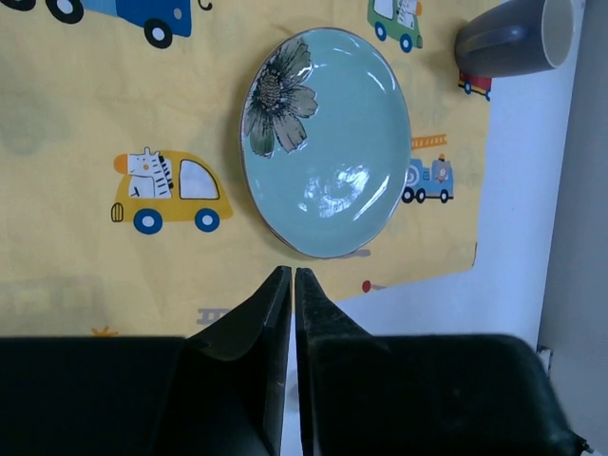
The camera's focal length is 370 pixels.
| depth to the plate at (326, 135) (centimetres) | 33.9 |
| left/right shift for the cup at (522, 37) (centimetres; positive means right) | 22.5 |
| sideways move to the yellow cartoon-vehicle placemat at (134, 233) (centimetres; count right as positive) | -11.4 |
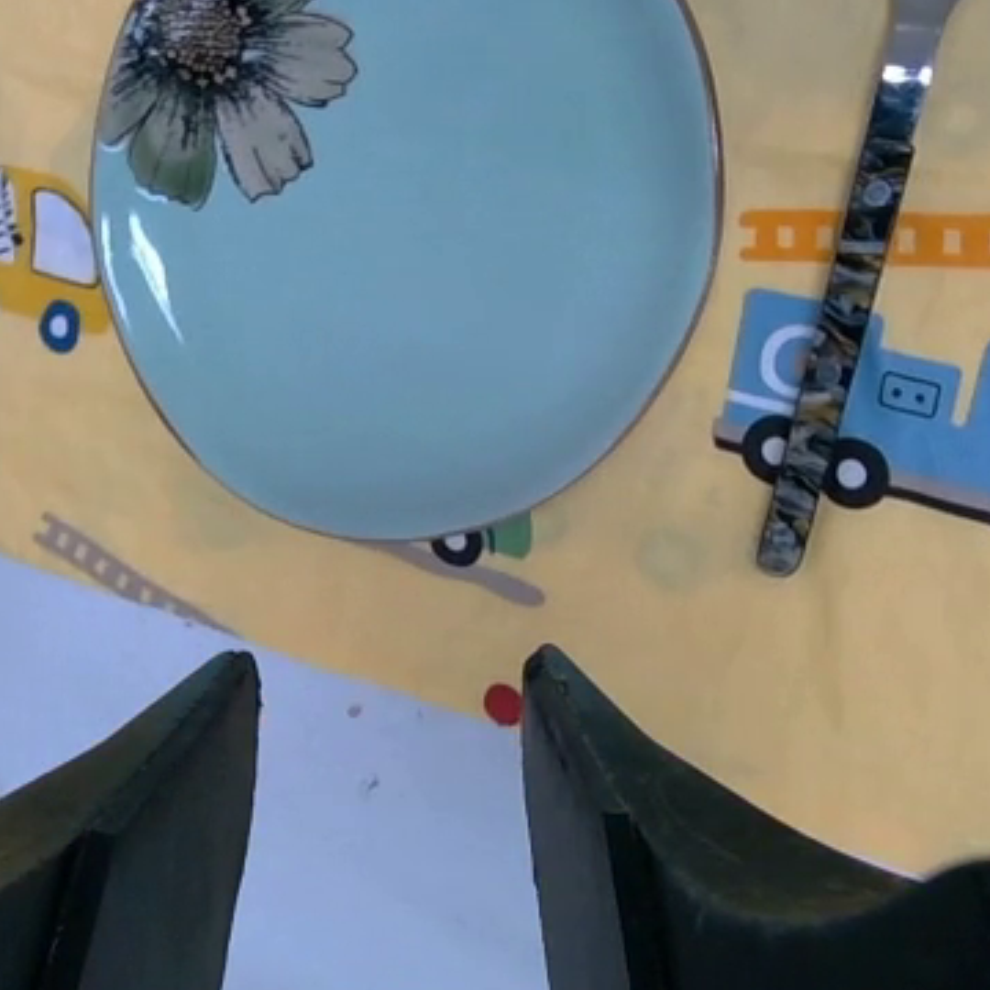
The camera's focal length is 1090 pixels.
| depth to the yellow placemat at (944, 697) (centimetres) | 29.4 |
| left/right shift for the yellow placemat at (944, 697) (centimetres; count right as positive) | 14.7 |
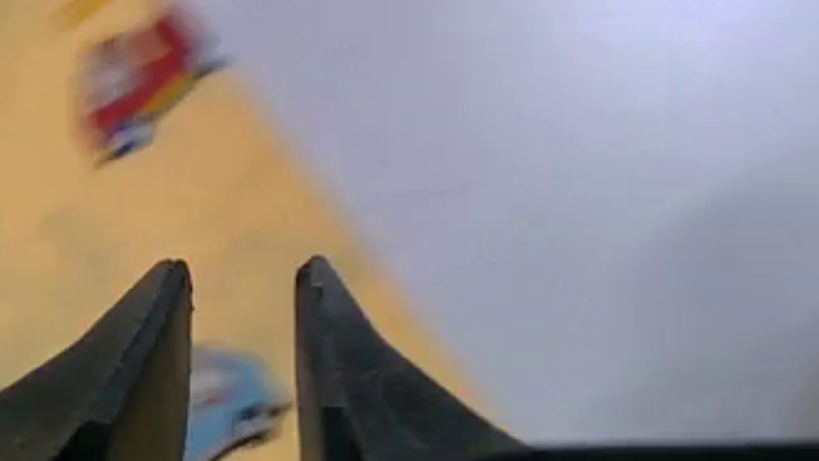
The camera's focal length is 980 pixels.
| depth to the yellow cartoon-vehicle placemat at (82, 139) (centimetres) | 44.9 |
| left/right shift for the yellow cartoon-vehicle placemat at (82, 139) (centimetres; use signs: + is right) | -8.3 |
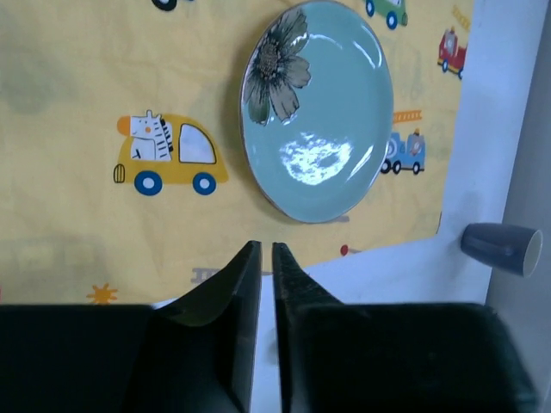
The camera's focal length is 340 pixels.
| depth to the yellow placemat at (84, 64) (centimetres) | 20.5 |
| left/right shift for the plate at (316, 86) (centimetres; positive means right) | 4.3 |
